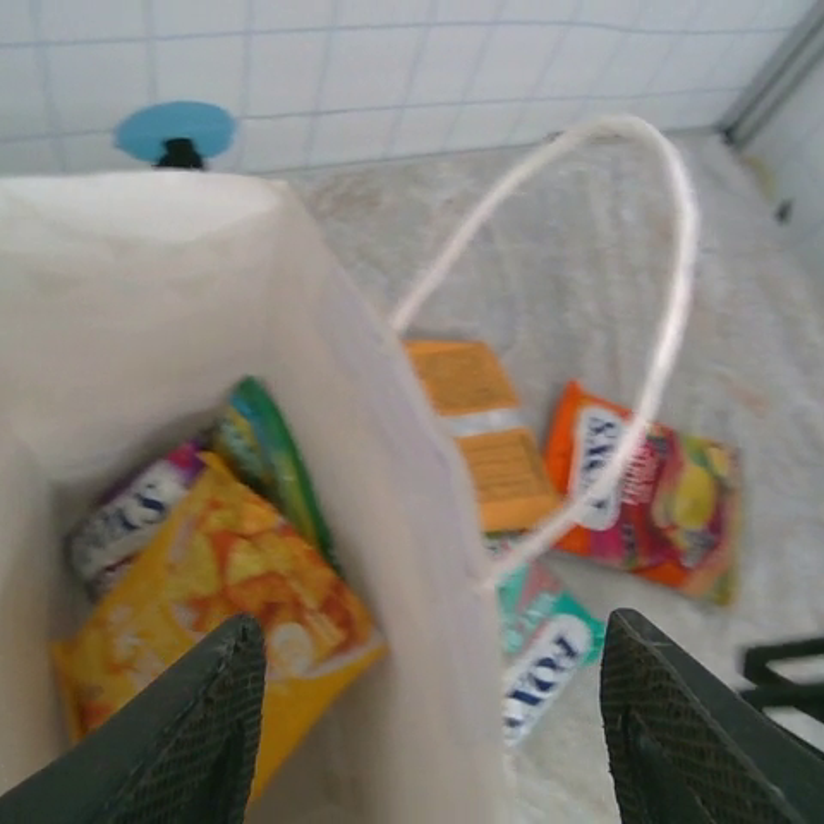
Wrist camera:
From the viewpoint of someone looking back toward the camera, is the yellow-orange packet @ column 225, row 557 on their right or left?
right
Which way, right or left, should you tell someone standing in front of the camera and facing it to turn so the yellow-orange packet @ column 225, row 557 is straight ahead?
right
